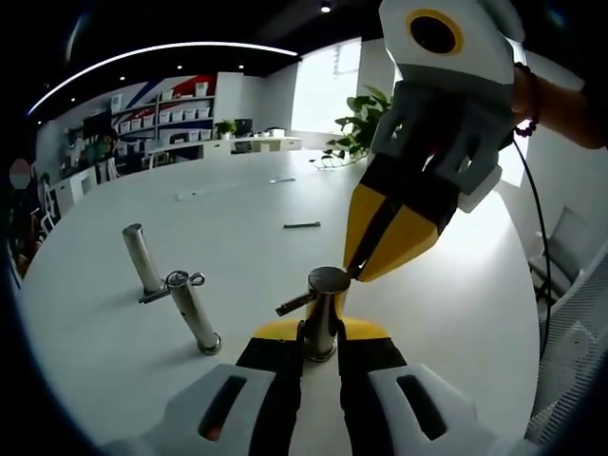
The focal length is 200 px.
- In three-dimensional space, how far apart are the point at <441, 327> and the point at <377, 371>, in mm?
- About 123 mm.
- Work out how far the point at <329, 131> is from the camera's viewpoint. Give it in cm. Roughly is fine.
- It's about 342 cm away.
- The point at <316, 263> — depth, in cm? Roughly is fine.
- It's about 21 cm away.
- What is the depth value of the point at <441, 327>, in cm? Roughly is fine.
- The depth is 13 cm.
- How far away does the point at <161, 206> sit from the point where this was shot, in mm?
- Somewhere near 300 mm.
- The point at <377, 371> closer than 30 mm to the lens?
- No.
